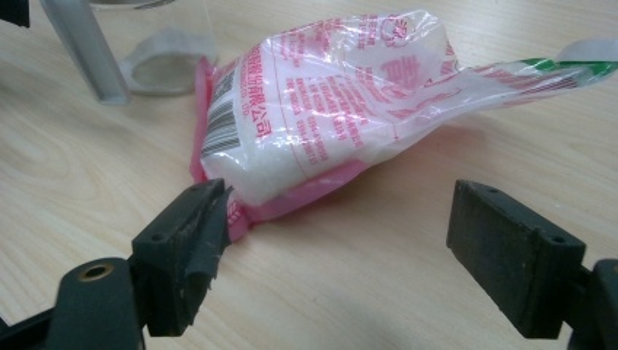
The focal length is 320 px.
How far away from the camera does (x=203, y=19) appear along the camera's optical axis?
0.231 m

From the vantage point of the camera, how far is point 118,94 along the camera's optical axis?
8.03 inches

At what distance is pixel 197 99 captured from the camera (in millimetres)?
232

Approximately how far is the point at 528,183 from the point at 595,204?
35 mm

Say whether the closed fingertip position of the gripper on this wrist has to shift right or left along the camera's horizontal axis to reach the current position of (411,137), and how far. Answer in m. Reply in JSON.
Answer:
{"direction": "right", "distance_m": 0.038}

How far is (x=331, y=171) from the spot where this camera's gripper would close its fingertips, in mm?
34

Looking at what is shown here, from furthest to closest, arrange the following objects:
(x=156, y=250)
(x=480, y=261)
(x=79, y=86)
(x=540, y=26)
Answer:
1. (x=540, y=26)
2. (x=79, y=86)
3. (x=480, y=261)
4. (x=156, y=250)

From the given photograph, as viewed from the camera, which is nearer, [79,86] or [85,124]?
[85,124]

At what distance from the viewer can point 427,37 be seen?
0.588ft

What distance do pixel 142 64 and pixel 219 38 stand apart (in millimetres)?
73

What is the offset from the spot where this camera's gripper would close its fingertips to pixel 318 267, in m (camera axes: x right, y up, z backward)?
(-0.004, -0.037, -0.045)

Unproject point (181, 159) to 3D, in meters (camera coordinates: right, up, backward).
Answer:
(-0.081, 0.011, -0.204)

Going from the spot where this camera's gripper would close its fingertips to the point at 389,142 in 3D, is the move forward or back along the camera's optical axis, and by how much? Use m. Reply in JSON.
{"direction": "forward", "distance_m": 0.029}

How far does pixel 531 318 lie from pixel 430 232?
10.1 cm

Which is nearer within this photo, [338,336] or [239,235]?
[338,336]

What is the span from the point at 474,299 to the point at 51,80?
34.2cm

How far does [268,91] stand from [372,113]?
0.051 metres

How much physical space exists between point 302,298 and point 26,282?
0.138 meters

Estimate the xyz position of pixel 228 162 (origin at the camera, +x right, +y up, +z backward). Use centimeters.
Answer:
(-3.7, 0.6, -14.6)

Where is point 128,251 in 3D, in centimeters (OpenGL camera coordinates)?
(-9.3, -3.9, -16.3)

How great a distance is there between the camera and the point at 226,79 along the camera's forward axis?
0.174 meters

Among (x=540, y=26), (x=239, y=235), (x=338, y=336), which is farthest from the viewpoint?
(x=540, y=26)

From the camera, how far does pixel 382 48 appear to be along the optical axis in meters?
0.178

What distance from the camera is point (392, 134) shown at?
0.142 metres

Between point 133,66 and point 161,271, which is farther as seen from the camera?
point 133,66

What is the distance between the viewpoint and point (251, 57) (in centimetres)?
17.3

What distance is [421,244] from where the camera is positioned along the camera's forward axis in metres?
0.165
